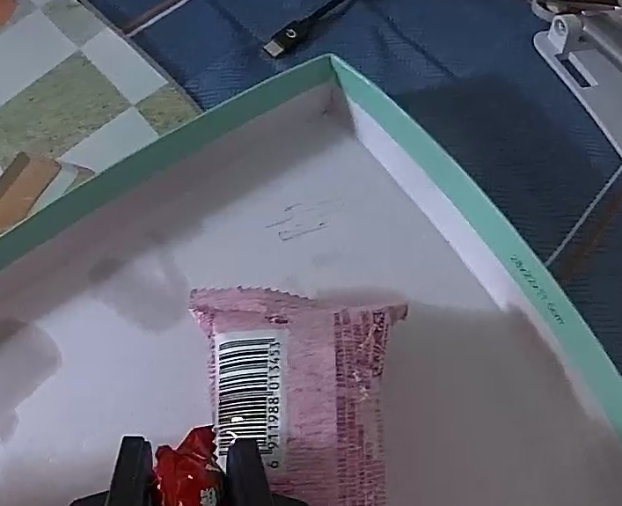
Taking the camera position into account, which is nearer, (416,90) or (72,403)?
(72,403)

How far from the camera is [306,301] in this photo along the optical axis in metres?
0.167

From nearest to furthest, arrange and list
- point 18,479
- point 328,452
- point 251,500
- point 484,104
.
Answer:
point 251,500 → point 328,452 → point 18,479 → point 484,104

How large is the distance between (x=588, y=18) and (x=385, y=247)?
0.564ft

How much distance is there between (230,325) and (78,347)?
70 mm

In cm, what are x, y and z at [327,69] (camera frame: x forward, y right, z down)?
(20.5, 0.9, -7.1)

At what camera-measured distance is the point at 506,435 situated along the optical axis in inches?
6.53

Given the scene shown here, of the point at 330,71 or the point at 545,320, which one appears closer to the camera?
the point at 545,320

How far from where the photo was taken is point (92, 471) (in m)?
0.162

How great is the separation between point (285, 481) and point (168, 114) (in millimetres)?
168

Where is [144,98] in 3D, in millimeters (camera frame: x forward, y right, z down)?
(235, -74, -73)

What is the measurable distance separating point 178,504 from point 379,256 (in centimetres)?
12.3

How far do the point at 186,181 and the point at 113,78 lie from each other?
84 millimetres

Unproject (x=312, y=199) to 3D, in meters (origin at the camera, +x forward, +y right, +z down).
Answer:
(0.208, 0.001, -0.020)

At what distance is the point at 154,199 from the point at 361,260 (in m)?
0.081

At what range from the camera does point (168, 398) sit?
0.572ft

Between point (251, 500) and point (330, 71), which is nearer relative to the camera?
point (251, 500)

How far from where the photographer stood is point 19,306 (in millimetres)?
190

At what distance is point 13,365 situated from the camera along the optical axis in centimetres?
18.0

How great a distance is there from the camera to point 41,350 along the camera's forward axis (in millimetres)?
183

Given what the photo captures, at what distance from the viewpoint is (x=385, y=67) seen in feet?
0.793

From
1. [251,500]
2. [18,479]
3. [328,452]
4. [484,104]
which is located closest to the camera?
[251,500]

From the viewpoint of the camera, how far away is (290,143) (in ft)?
0.705
